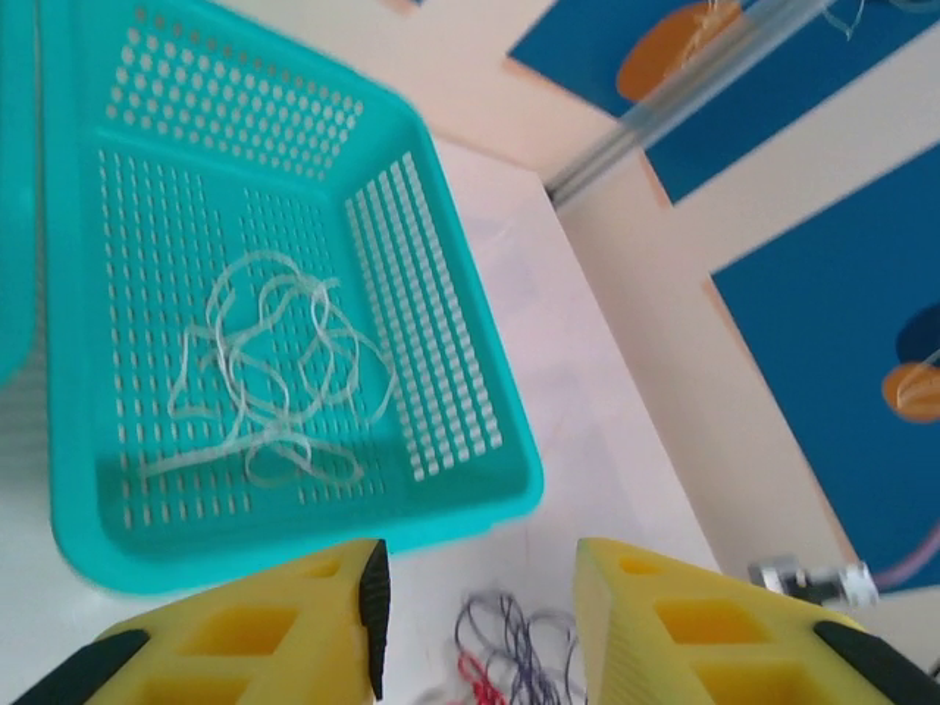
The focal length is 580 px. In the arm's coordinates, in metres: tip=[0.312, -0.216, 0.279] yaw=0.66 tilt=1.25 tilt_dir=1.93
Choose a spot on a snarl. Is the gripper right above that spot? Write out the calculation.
Snarl: pixel (507, 652)
Spot straight below the gripper: below the picture
Gap right in the picture: about 0.258 m
Gap up in the picture: about 0.064 m
Picture right, in the arm's axes = (cos(yaw), sin(yaw)) = (cos(0.66), sin(0.66)) = (0.790, 0.613)
Picture up, in the arm's axes = (-sin(yaw), cos(yaw)) = (-0.613, 0.790)
Move = gap right * picture right + gap up * picture up = 0.258 * (0.790, 0.613) + 0.064 * (-0.613, 0.790) = (0.165, 0.209) m
Target = tip + move = (0.312, -0.216) + (0.165, 0.209) = (0.477, -0.007) m
Length of the move = sqrt(0.165^2 + 0.209^2) = 0.266 m
Lined up (within 0.02 m)? 0.266 >= 0.02, so no
